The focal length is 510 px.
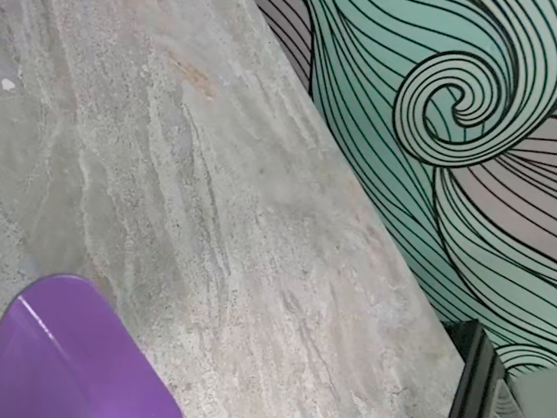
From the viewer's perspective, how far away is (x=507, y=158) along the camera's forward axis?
620 mm

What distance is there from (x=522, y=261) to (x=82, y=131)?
51.1 centimetres

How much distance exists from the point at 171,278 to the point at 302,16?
0.373 m

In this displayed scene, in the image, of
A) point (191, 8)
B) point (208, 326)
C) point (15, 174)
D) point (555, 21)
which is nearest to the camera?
point (15, 174)

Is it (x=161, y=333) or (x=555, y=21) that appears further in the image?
(x=555, y=21)

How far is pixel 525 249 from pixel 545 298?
0.197 ft

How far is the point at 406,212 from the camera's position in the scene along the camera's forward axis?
67.5cm

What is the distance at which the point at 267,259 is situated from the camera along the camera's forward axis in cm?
43.4

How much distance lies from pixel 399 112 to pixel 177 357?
15.78 inches

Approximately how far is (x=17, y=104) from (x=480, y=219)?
514mm

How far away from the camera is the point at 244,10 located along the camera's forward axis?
0.542m

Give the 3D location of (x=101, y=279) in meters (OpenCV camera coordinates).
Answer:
(-0.108, 0.039, 0.300)

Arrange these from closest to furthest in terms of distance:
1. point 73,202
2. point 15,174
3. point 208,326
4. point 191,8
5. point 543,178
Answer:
point 15,174 < point 73,202 < point 208,326 < point 191,8 < point 543,178

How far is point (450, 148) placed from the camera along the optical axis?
634 mm

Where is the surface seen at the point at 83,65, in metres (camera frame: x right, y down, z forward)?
(-0.136, -0.093, 0.355)

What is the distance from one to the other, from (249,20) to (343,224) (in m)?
0.205

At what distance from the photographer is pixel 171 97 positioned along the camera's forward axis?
0.415 metres

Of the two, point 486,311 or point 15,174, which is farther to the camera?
point 486,311

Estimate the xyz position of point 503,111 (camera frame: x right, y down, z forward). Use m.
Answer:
(0.202, -0.080, 0.604)

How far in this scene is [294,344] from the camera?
1.385ft

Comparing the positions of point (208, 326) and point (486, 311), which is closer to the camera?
point (208, 326)

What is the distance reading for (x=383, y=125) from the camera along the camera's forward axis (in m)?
0.645

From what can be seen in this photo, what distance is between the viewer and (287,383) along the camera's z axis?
0.400 metres
